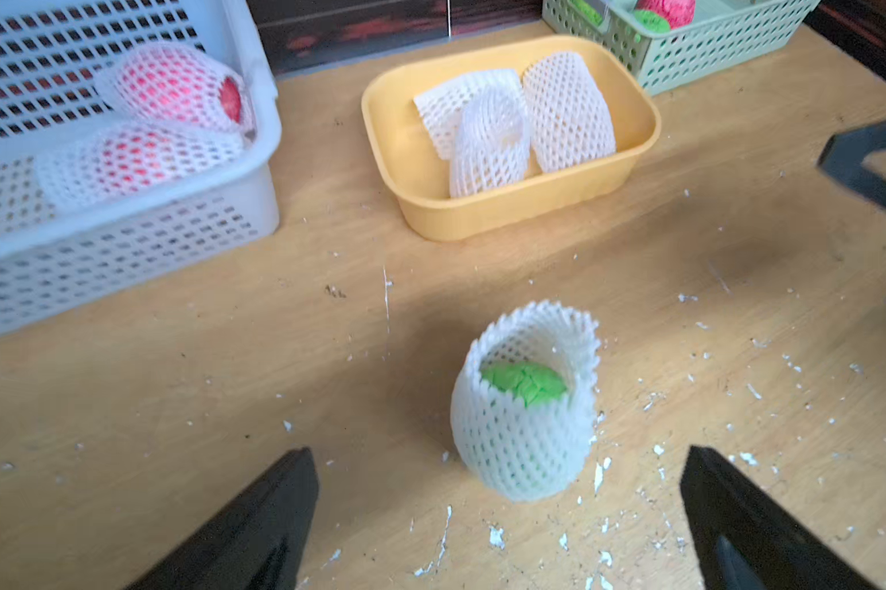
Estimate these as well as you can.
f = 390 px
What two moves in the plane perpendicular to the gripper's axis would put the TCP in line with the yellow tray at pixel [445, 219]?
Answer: 0.035 m to the left, 0.026 m down.
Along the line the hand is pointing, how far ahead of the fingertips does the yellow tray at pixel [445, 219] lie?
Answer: 0.214 m.
